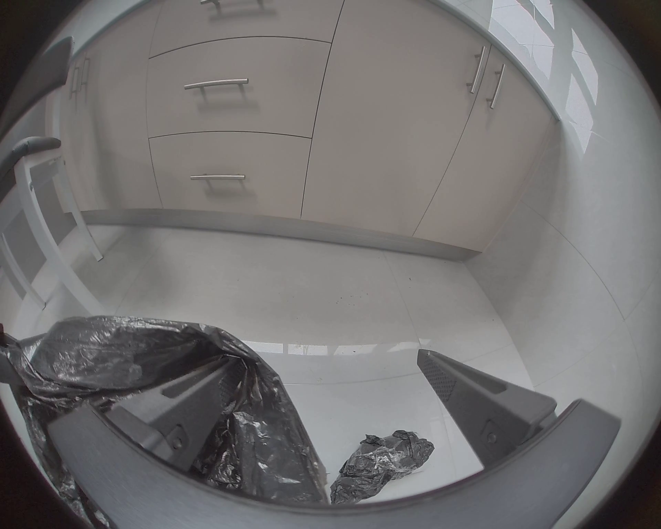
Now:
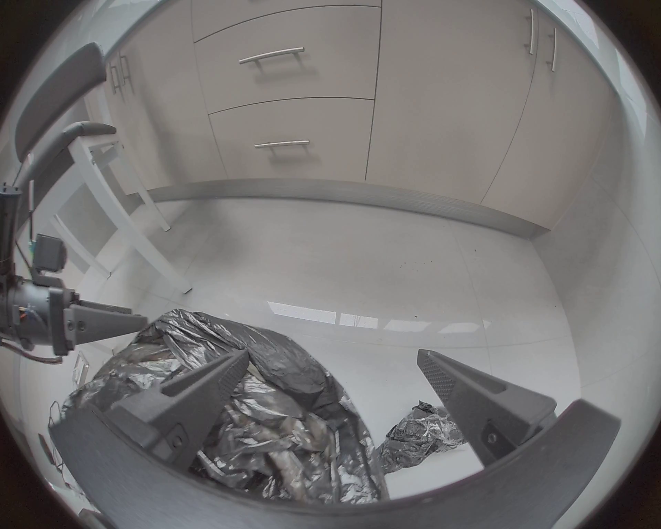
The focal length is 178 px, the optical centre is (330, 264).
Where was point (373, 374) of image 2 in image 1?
[316, 414]
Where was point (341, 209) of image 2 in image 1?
[278, 244]
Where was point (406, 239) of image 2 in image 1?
[341, 273]
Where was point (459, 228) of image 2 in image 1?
[394, 259]
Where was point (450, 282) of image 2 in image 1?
[386, 312]
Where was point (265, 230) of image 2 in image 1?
[198, 266]
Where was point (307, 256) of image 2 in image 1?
[241, 295]
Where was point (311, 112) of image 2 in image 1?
[249, 147]
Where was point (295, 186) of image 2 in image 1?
[231, 219]
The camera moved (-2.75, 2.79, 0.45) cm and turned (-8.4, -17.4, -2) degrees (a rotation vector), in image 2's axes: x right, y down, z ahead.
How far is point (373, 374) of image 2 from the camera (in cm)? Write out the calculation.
Match in image 1: (316, 414)
Lens distortion: too large to triangulate
Depth by eye ≈ 29.0 cm
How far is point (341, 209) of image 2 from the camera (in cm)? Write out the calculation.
Match in image 1: (278, 244)
Lens distortion: small
Without the rotation = (278, 244) rotated by (8.4, 17.4, 2) degrees = (334, 217)
Shift in y = 217 − 209 = 8 px, too small to triangulate
Depth by eye ≈ 58.1 cm
